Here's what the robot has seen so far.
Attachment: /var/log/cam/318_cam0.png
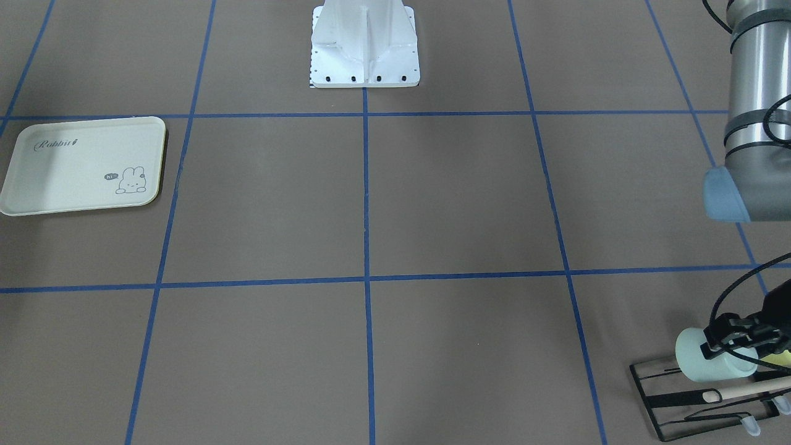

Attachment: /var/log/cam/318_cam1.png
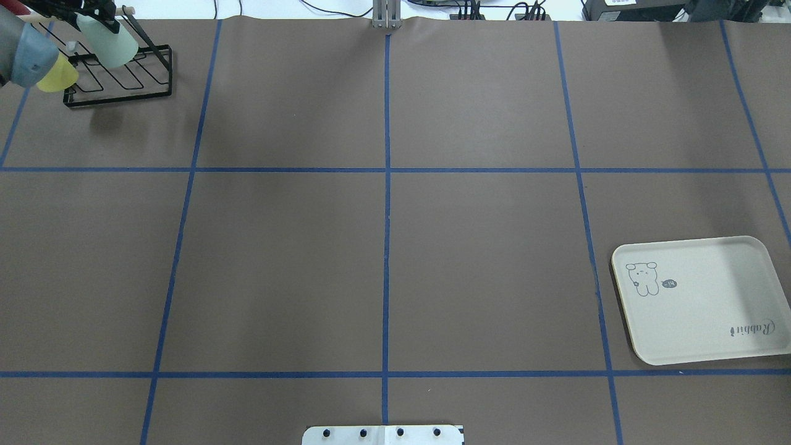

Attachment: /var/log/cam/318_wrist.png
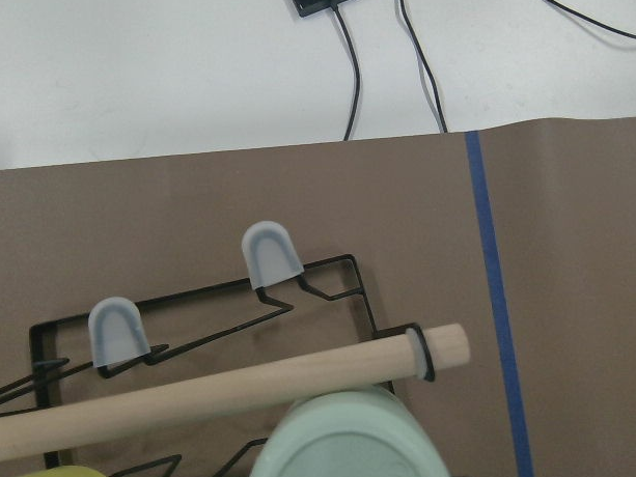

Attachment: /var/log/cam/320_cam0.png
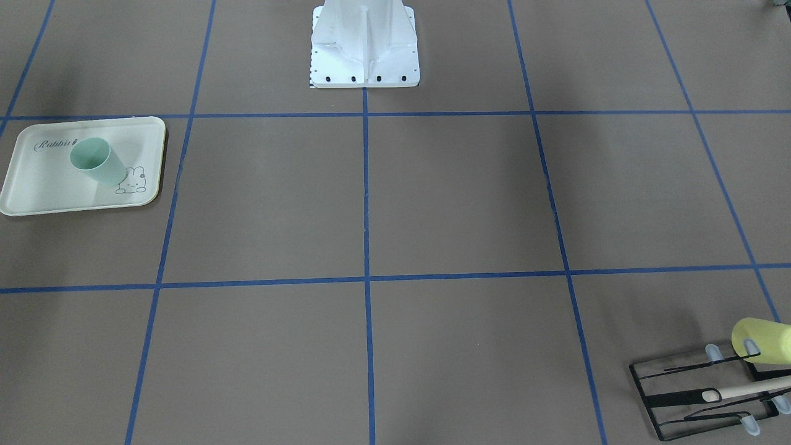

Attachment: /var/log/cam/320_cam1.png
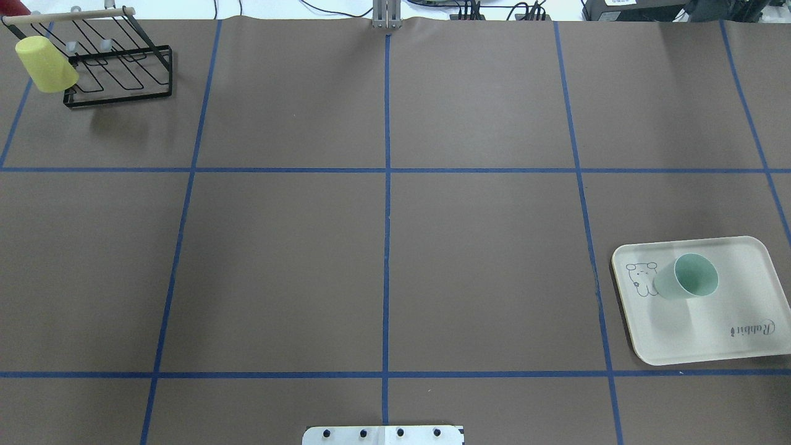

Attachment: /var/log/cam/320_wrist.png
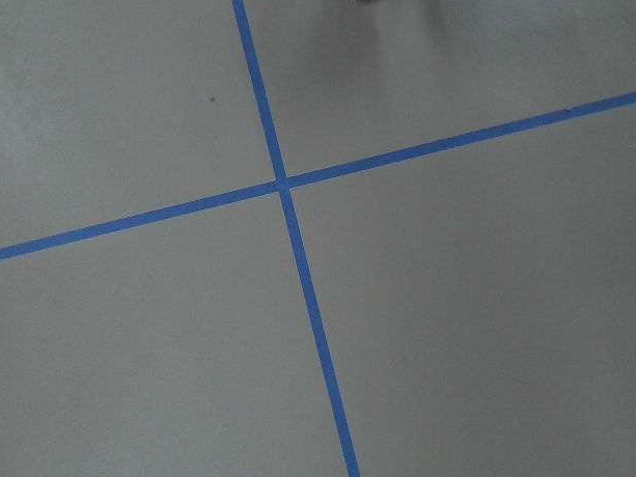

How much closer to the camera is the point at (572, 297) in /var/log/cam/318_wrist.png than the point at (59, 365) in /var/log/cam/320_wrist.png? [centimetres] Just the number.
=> 9.5
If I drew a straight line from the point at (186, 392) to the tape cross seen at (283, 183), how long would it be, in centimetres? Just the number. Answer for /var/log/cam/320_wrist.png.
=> 20.9
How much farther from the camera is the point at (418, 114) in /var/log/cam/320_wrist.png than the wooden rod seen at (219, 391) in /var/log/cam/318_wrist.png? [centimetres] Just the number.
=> 28.4
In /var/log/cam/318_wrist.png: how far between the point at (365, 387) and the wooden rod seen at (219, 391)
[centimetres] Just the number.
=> 4.9
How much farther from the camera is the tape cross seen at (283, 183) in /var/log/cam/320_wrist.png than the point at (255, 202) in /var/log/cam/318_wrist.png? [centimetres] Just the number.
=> 8.4
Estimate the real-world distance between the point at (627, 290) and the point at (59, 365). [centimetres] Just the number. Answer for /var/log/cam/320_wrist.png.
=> 51.7
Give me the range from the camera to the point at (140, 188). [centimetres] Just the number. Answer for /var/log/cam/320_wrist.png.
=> 43.7
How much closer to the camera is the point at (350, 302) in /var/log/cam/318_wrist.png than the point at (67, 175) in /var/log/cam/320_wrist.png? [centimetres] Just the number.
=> 9.9
